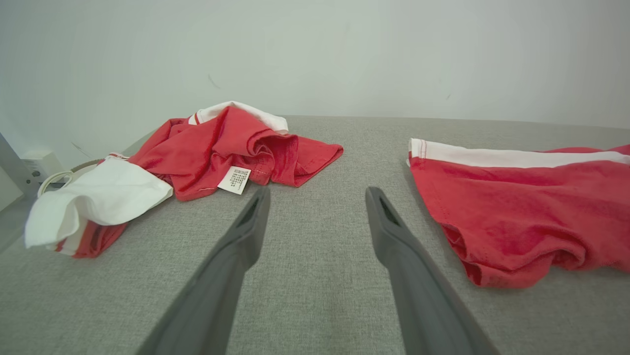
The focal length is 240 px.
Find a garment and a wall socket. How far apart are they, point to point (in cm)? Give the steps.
Garment: pixel (189, 153), depth: about 22.9 cm
Wall socket: pixel (45, 170), depth: about 61.9 cm
Gap in the image plane: about 60.9 cm
Depth gap = 61.9 - 22.9 = 39.0 cm
Distance = sqrt(gap in the image plane^2 + depth gap^2) = sqrt(60.9^2 + 39.0^2) = 72.3 cm
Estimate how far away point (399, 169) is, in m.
0.256
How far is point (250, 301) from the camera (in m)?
0.153
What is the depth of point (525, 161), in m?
0.236
